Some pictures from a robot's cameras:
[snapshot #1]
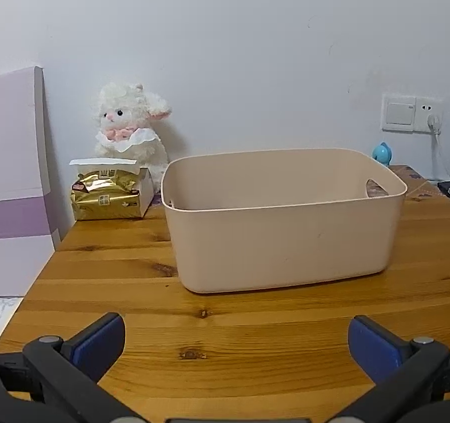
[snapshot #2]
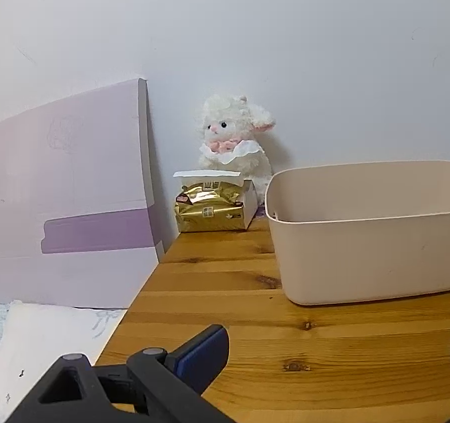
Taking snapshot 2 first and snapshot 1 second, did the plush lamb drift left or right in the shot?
Left
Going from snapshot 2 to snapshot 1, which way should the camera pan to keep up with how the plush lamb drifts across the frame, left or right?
Left
